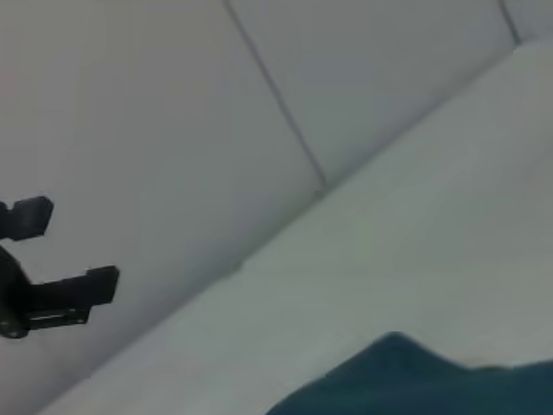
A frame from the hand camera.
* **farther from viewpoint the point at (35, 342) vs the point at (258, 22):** The point at (258, 22).
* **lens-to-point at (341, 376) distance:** 57.1 cm.
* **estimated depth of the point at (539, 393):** 44.0 cm.
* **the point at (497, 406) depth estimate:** 44.7 cm.
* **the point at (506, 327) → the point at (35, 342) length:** 56.7 cm.
